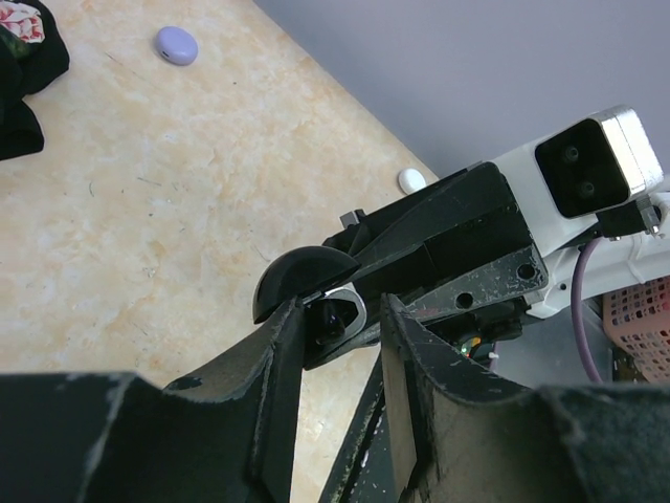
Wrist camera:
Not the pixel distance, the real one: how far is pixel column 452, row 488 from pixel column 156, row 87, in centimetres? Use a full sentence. Between pixel column 452, row 488 and pixel column 156, row 87, the distance is 53.2 centimeters.
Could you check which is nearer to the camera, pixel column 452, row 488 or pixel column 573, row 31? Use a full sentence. When pixel column 452, row 488 and pixel column 573, row 31 are compared by distance to the camera, the closer is pixel column 452, row 488.
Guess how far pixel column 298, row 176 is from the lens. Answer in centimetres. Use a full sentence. In camera coordinates, pixel column 298, row 176 has a depth of 54.8 centimeters.
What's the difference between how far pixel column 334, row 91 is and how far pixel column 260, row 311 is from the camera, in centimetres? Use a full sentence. Subtracting the depth of pixel column 260, row 311 from that of pixel column 334, row 91 gives 51.5 centimeters.
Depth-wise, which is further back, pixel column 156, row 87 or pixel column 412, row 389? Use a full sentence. Between pixel column 156, row 87 and pixel column 412, row 389, the greater distance from the camera belongs to pixel column 156, row 87.
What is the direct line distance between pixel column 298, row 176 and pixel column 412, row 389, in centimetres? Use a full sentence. Measured in 3D, the distance from pixel column 298, row 176 to pixel column 412, row 389 is 49.2 centimeters.
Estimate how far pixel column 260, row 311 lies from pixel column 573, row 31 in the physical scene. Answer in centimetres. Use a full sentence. Measured point to point, pixel column 573, row 31 and pixel column 260, row 311 are 61.7 centimeters apart.
